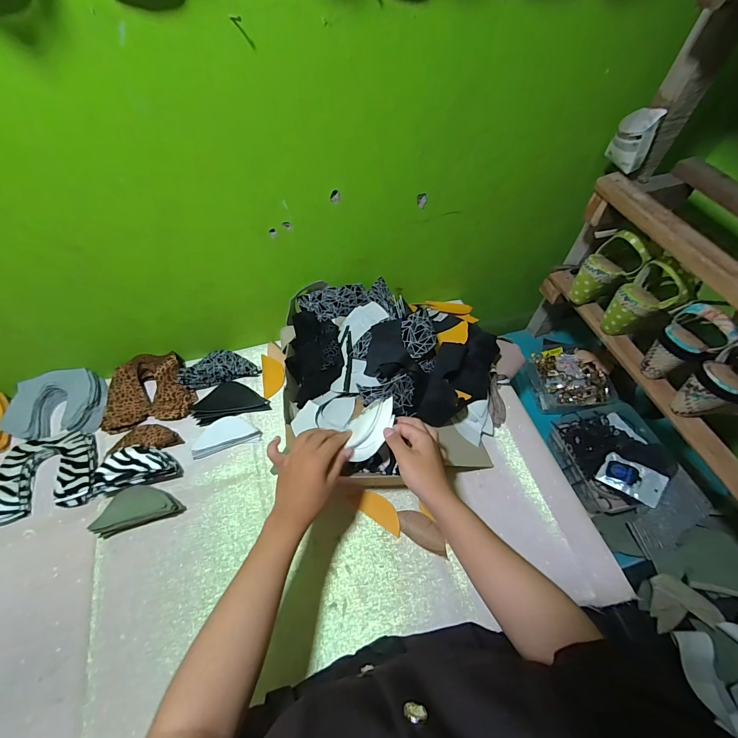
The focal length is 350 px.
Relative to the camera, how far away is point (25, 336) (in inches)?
24.23

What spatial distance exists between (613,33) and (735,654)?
92.9 centimetres

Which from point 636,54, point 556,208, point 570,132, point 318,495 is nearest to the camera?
point 318,495

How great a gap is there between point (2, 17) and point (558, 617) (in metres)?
0.76

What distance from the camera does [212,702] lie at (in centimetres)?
29.0

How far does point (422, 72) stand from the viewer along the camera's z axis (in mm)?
448

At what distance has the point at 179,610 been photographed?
513mm

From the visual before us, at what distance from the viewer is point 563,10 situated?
0.43m

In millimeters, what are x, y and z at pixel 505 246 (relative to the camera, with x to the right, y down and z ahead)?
(298, -265, 769)

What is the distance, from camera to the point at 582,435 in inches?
29.13

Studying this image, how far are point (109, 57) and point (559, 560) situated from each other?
2.785 ft

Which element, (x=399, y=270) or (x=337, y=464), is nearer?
(x=337, y=464)

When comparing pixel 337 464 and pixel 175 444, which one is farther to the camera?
pixel 175 444

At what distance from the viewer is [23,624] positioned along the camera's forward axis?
0.51m

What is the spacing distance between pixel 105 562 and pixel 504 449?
67.8cm

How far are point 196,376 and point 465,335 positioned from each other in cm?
52.6

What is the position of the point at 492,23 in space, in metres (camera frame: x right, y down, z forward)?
(0.147, -0.411, 0.421)

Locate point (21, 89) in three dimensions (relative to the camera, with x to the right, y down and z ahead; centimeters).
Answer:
(-35.1, -28.3, 35.8)

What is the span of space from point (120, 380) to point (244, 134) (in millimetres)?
519

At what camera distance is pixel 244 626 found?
33.1 cm

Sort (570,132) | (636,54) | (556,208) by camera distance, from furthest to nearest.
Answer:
(556,208) → (570,132) → (636,54)

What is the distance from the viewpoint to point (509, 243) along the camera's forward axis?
762 millimetres
